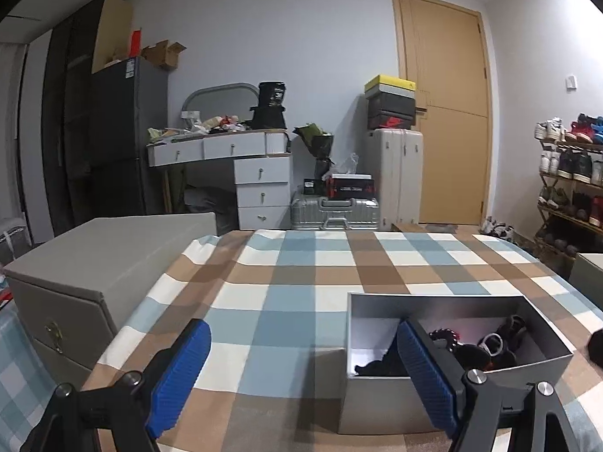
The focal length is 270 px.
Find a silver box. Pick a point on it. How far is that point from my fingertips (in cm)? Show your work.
Where the fingertips would meet: at (303, 323), depth ≈ 13.1 cm
Silver box: at (312, 213), depth ≈ 141.6 cm
Ahead = object depth - fingertip depth = 141.6 - 13.1 = 128.5 cm
Right of the fingertips ≈ 4.1 cm
Down from the fingertips ≈ -24.3 cm
Distance = sqrt(ahead^2 + right^2 + down^2) = sqrt(128.5^2 + 4.1^2 + (-24.3)^2) = 130.8 cm
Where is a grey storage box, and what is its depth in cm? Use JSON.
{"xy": [75, 288], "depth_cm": 25.5}
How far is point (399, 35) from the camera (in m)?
1.541
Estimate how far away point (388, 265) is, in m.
0.420
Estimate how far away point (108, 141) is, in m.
1.431
